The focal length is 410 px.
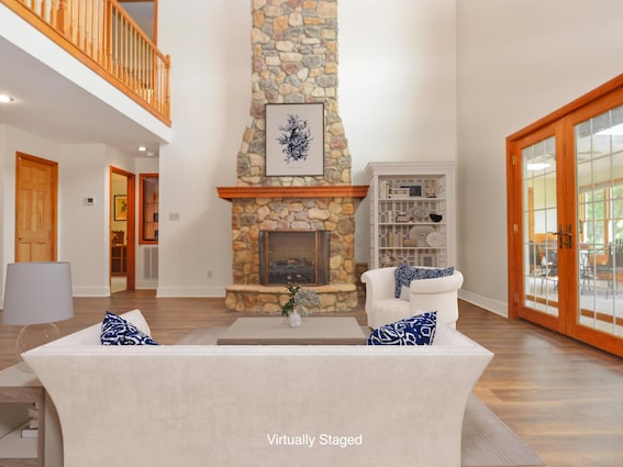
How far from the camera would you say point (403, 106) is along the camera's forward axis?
669 cm

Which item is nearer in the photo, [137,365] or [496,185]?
[137,365]

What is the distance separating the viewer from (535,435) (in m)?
1.97

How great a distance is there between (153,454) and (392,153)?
600 centimetres

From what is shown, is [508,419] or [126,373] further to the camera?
[508,419]

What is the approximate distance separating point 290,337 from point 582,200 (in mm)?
2945

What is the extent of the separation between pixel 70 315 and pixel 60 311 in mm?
48

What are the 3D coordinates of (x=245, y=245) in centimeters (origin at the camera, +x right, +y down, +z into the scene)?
(-97, 18, 596)

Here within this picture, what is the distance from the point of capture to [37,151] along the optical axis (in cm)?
620

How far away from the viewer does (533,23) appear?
4308mm

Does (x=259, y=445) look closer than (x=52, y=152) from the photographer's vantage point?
Yes

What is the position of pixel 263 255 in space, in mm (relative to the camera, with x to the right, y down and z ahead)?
(-688, 313, 5778)

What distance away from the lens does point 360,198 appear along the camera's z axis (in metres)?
5.99

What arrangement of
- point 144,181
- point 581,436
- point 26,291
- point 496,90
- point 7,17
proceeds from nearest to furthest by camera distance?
1. point 26,291
2. point 581,436
3. point 7,17
4. point 496,90
5. point 144,181

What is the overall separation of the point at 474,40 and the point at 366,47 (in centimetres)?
168

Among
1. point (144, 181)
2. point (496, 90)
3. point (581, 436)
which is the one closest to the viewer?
point (581, 436)

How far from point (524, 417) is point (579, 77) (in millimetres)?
3017

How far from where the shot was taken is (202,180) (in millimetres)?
6637

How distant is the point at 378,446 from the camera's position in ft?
4.40

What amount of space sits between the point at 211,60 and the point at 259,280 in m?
3.73

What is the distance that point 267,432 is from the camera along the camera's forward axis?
4.34 ft

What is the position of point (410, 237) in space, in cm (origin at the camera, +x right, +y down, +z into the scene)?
(151, 7, 616)

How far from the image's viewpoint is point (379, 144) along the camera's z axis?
21.9 ft
